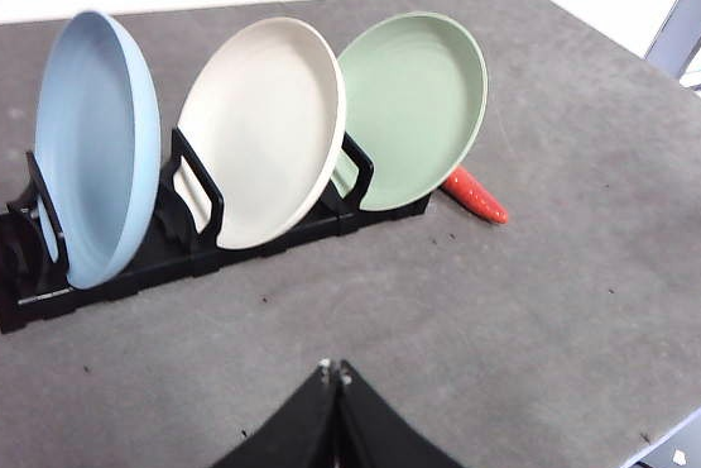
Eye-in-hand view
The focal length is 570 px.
**The cream plate at pixel (260,129) is the destination. Which way should the blue plate at pixel (96,149) be pushed: left or right?
Options: left | right**
right

**Horizontal direction for moving the cream plate at pixel (260,129) to the plate rack at pixel (9,296)? (left/right)
Options: right | left**
left

**In image coordinates, must the plate rack at pixel (9,296) move up or down to reach the blue plate at pixel (96,149)?
Options: up | down**
up

